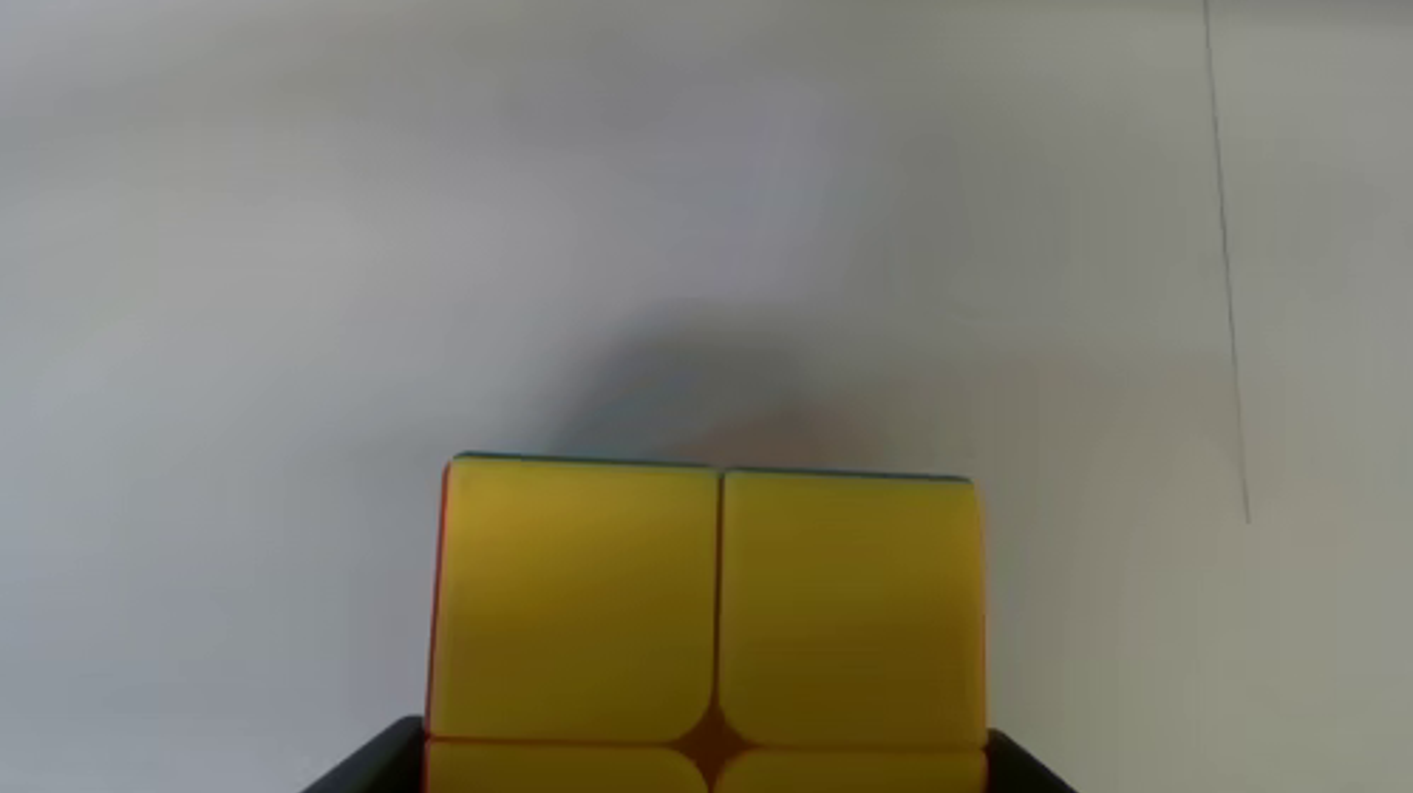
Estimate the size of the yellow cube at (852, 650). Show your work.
Actual span ≈ 2.6 cm
Endpoints: (852, 477), (852, 746)
Span in pixels = 746 - 477 = 269 px
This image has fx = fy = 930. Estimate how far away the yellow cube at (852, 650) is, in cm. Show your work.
Depth = focal length × actual span / span in pixels = 930 × 2.6 / 269 = 9.0 cm
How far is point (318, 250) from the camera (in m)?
0.137
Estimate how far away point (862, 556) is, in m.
0.092
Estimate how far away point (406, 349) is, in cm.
13.7
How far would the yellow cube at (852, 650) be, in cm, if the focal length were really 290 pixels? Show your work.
Depth = focal length × actual span / span in pixels = 290 × 2.6 / 269 = 2.8 cm
